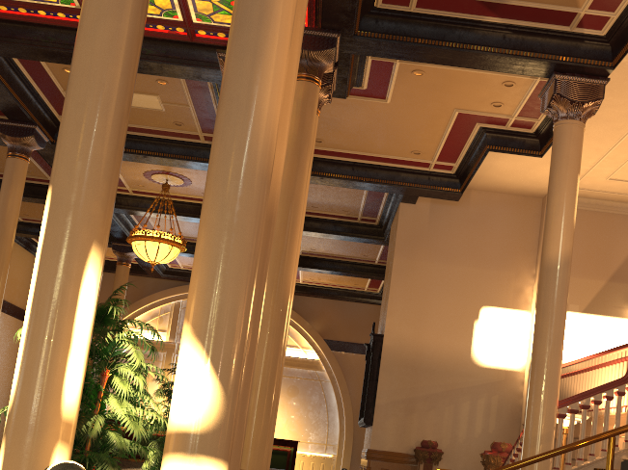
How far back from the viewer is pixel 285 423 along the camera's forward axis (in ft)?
83.6

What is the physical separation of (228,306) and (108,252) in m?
21.4

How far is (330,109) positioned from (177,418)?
901cm

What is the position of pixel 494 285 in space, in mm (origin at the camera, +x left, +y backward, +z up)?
(-3330, -15302, -931)

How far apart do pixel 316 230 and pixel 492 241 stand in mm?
4416

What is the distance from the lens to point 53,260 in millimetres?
4368

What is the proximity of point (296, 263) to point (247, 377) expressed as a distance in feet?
16.9

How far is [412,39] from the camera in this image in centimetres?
987

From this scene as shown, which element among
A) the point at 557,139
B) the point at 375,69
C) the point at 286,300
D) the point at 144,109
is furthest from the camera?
the point at 144,109

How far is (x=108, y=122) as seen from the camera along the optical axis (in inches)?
181

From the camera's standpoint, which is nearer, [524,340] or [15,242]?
[524,340]

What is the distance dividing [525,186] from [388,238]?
384cm

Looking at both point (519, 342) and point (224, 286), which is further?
point (519, 342)

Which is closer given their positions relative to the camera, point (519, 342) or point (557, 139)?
point (557, 139)

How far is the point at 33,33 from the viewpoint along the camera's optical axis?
11239mm

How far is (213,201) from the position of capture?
14.7 ft

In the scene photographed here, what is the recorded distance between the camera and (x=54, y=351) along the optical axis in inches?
167

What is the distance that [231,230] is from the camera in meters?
4.41

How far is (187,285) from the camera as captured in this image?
26351 mm

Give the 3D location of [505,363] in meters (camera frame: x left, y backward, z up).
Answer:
(-3.52, -14.94, -2.32)

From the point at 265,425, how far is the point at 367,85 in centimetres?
514

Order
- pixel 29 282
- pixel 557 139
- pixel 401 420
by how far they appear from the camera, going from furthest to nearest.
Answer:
pixel 29 282, pixel 401 420, pixel 557 139

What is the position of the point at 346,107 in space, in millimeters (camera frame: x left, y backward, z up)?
(-468, -12584, 1847)
